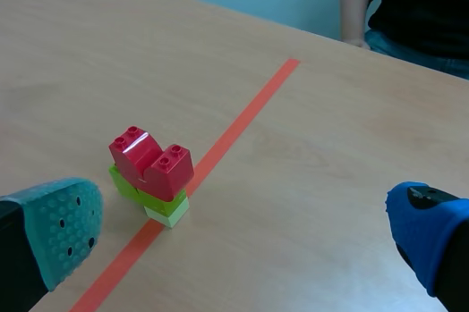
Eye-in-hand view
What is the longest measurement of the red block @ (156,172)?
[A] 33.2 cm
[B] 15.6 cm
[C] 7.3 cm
C

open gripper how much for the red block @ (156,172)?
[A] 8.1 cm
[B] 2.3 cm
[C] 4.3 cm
C

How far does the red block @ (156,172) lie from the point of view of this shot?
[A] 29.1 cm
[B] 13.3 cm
A

